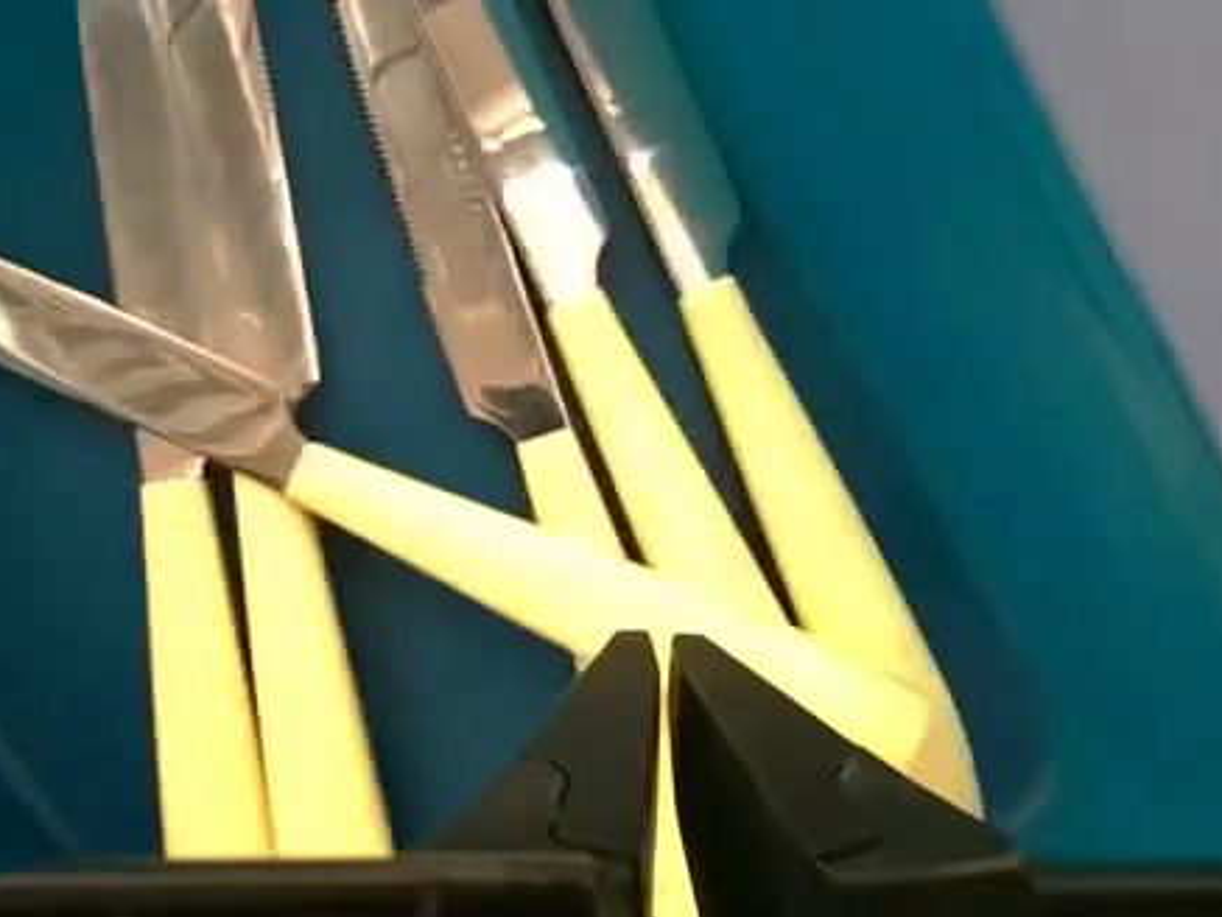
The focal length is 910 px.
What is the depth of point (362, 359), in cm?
15.2
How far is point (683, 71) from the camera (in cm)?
15.2
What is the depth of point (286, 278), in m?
0.146
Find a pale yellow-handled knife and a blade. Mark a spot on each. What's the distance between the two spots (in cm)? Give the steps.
Pale yellow-handled knife: at (199, 233), depth ~ 14.5 cm
Blade: at (479, 308), depth ~ 15.0 cm
Gap in the image plane ~ 4.6 cm
Depth gap = 15.0 - 14.5 = 0.5 cm
Distance = sqrt(gap in the image plane**2 + depth gap**2) = sqrt(4.6**2 + 0.5**2) = 4.6 cm
